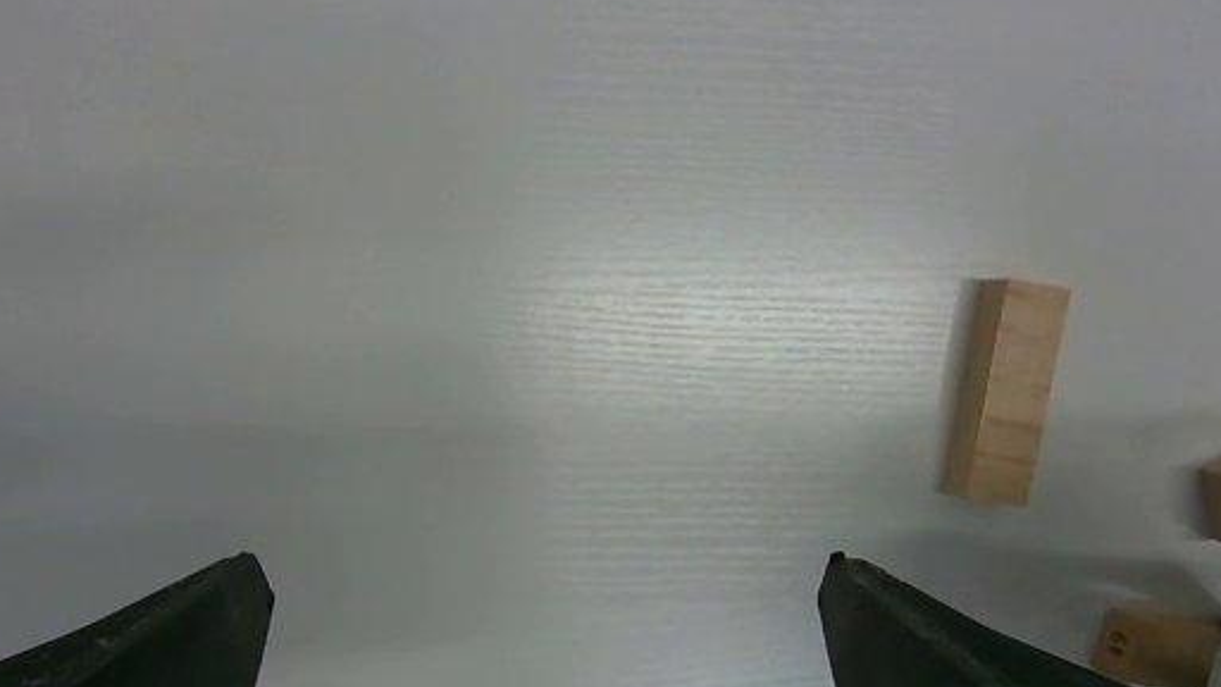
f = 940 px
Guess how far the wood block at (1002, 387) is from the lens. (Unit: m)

~0.313 m

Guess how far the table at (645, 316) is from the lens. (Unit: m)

~0.299 m

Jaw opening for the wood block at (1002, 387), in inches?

~1.2 in

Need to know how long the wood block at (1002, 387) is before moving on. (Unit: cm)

~7.4 cm

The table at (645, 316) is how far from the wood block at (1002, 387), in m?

~0.124 m

